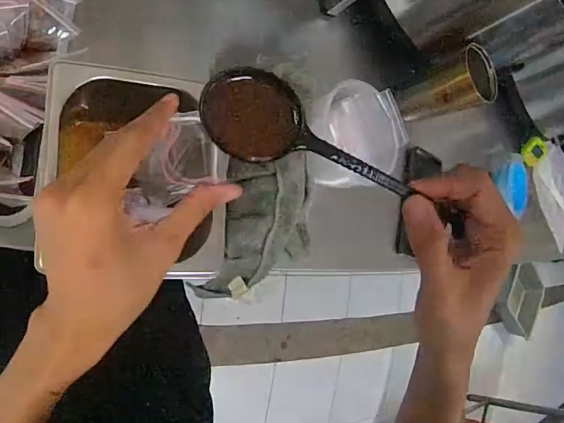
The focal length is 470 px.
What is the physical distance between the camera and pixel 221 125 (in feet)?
0.66

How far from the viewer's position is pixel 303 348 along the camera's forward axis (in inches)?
65.14

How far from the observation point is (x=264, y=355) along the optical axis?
61.28 inches

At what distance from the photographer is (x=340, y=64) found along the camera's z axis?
63.1 centimetres

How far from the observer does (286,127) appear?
0.702ft

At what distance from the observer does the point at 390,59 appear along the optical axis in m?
0.65

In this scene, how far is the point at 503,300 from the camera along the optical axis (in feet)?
6.35
